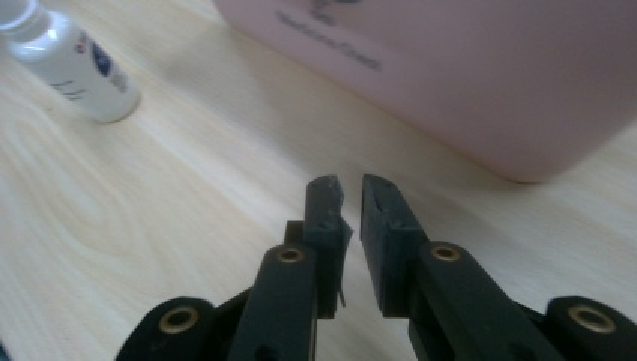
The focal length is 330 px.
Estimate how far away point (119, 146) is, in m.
0.18
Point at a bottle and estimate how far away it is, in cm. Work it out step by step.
Location: (71, 68)
Opposite edges: (46, 82), (85, 32)
Size in the image = √((85 − 46)² + (82 − 32)²) = 63 px
Real size ≈ 3.0 cm
Distance = focal length × real size / size in the image = 330 × 3.0 / 63 = 15.7 cm
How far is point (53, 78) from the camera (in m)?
0.15
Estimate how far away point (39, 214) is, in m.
0.17
